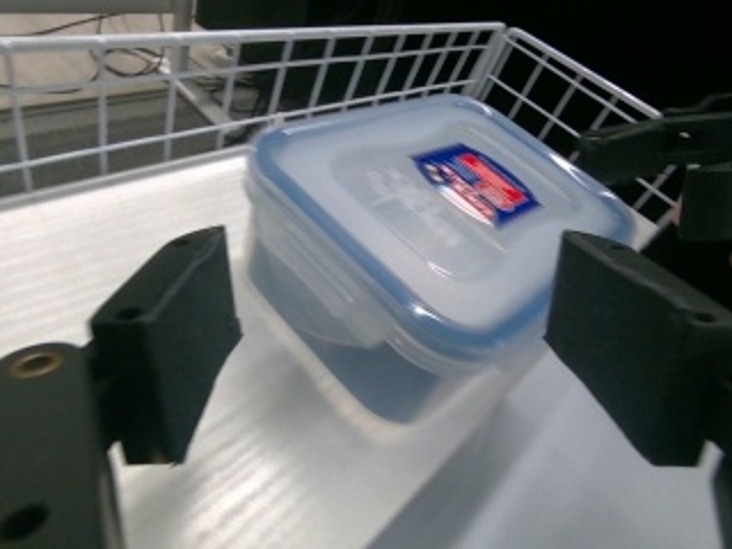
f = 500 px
Prompt: Need the farther of the spot at [49, 355] and the spot at [145, 202] from the camera.
Response: The spot at [145, 202]

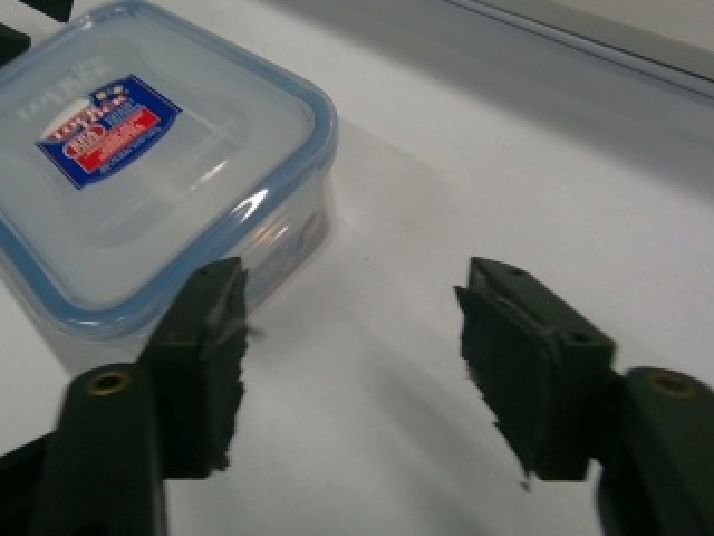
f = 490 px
Prompt: Need the farther of the spot at [469, 380] and the spot at [222, 396] from the camera.
Response: The spot at [469, 380]

